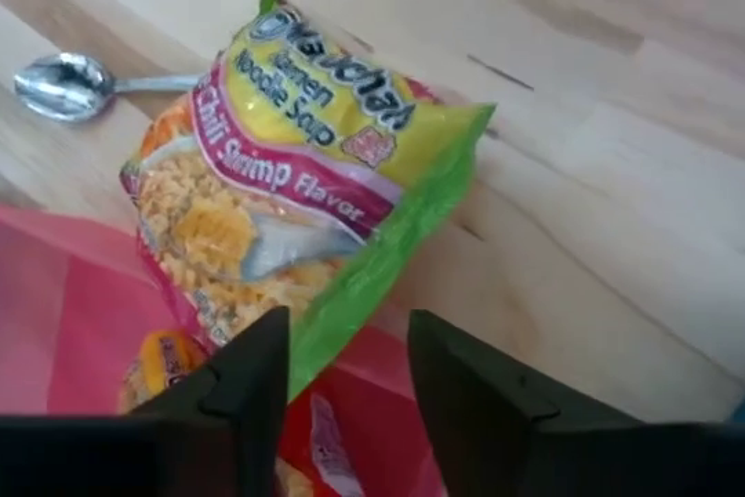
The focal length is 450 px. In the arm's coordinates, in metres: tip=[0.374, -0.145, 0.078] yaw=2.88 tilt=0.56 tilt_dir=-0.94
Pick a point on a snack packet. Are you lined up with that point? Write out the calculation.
Snack packet: pixel (295, 177)
Going straight down, the gripper lands at: (428, 290)
Offset right in the image: about -0.026 m
Offset up in the image: about 0.040 m
Image right, in the arm's axes = (cos(yaw), sin(yaw)) = (cos(2.88), sin(2.88)) = (-0.966, 0.259)
Image up, in the arm's axes = (-sin(yaw), cos(yaw)) = (-0.259, -0.966)
Move = offset right * image right + offset up * image up = -0.026 * (-0.966, 0.259) + 0.040 * (-0.259, -0.966) = (0.015, -0.045) m
Target = tip + move = (0.374, -0.145) + (0.015, -0.045) = (0.389, -0.190) m
Distance to move = sqrt(0.015^2 + (-0.045)^2) = 0.047 m
Lined up (within 0.02 m)? 0.047 >= 0.02, so no
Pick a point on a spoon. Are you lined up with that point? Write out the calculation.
Spoon: pixel (68, 87)
Going straight down, the gripper lands at: (428, 290)
Offset right in the image: about -0.195 m
Offset up in the image: about 0.106 m
Image right, in the arm's axes = (cos(yaw), sin(yaw)) = (cos(2.88), sin(2.88)) = (-0.966, 0.259)
Image up, in the arm's axes = (-sin(yaw), cos(yaw)) = (-0.259, -0.966)
Move = offset right * image right + offset up * image up = -0.195 * (-0.966, 0.259) + 0.106 * (-0.259, -0.966) = (0.161, -0.153) m
Target = tip + move = (0.374, -0.145) + (0.161, -0.153) = (0.535, -0.298) m
Distance to move = sqrt(0.161^2 + (-0.153)^2) = 0.222 m
Lined up (within 0.02 m)? 0.222 >= 0.02, so no
